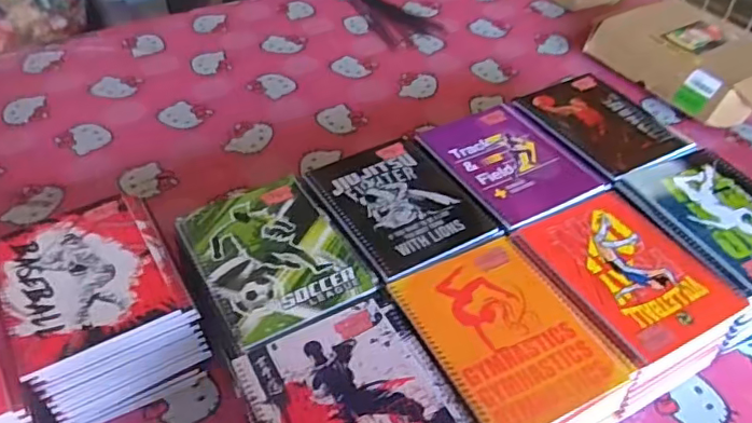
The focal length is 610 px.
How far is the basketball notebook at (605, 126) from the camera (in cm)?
83.4
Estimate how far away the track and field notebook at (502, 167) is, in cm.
78.3
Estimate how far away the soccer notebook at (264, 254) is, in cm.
66.3
